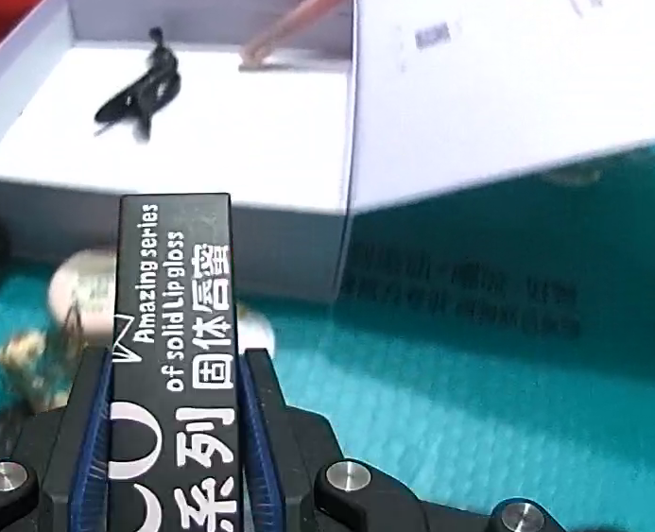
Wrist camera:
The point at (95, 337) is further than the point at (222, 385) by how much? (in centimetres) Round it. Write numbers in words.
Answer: twelve centimetres
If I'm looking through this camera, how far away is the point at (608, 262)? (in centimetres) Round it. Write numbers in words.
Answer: thirty centimetres
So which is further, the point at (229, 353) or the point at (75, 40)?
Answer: the point at (75, 40)
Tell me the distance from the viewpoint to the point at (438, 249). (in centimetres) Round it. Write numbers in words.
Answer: thirty centimetres
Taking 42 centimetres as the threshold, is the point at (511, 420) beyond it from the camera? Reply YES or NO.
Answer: NO
